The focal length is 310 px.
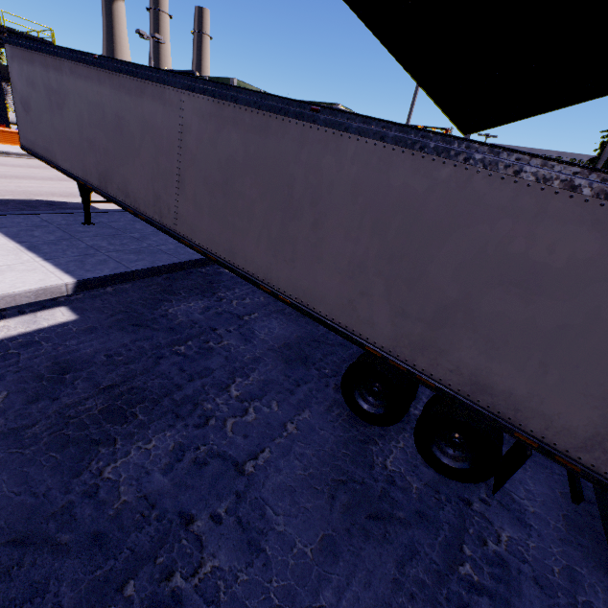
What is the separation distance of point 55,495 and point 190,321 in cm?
352

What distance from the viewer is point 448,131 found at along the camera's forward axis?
3614 cm

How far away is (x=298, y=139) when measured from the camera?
4.22 metres

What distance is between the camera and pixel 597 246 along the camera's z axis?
2.84 meters

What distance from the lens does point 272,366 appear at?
18.4 ft

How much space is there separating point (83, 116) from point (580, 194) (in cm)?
930

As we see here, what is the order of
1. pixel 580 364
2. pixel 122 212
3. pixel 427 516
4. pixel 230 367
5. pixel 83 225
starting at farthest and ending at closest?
pixel 122 212, pixel 83 225, pixel 230 367, pixel 427 516, pixel 580 364

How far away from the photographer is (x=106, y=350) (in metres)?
5.03

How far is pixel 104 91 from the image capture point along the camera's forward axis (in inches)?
251

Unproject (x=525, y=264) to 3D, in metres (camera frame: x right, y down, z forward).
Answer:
(2.29, -0.41, 3.18)

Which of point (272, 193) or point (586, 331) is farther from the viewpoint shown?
point (272, 193)

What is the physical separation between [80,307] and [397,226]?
19.3ft

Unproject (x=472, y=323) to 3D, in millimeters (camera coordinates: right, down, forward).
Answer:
(1983, 230, 3615)

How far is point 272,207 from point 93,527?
14.3 ft

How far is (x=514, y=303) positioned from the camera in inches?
131

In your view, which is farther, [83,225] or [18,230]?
[83,225]

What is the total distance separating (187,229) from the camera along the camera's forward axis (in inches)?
239

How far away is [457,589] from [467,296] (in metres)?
3.10

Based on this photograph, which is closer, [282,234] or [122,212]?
[282,234]

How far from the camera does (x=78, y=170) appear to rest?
25.8 feet

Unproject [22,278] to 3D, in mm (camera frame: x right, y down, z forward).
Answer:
(-4976, -452, 5426)

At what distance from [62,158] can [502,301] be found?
10542mm

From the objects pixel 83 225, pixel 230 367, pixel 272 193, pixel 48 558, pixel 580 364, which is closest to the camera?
pixel 48 558
